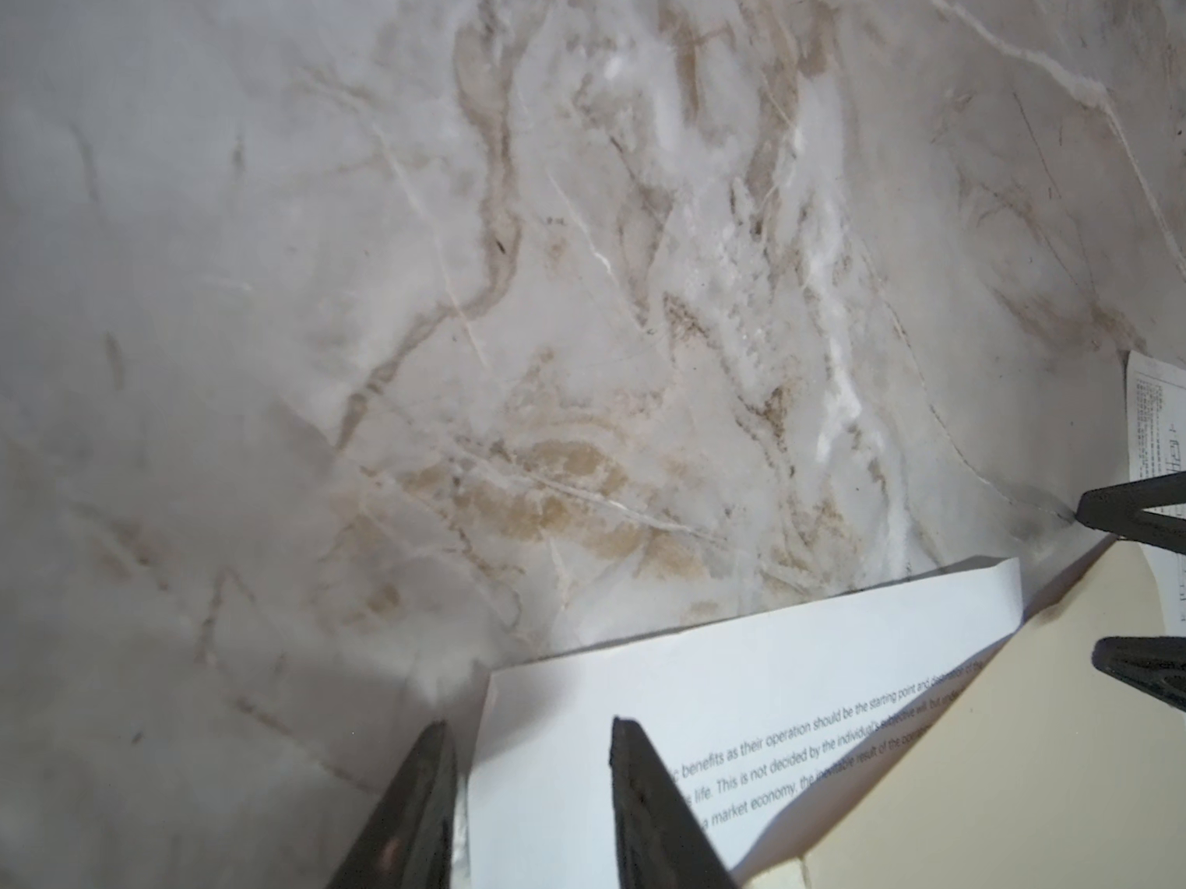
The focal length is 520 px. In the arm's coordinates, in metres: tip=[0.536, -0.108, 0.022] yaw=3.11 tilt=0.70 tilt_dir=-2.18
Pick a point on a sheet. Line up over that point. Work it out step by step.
Sheet: at (788, 697)
Spot straight below the gripper: (505, 738)
Offset right in the image ≈ 0.080 m
Offset up in the image ≈ -0.004 m
Image right, in the arm's axes = (cos(yaw), sin(yaw)) = (cos(3.11), sin(3.11)) = (-1.000, 0.032)
Image up, in the arm's axes = (-sin(yaw), cos(yaw)) = (-0.032, -1.000)
Move = offset right * image right + offset up * image up = 0.080 * (-1.000, 0.032) + (-0.004) * (-0.032, -1.000) = (-0.080, 0.007) m
New position = tip + move = (0.536, -0.108) + (-0.080, 0.007) = (0.456, -0.101) m
Length of the move = sqrt((-0.080)^2 + 0.007^2) = 0.080 m
Lined up before the move (within 0.02 m)? 0.080 >= 0.02, so no
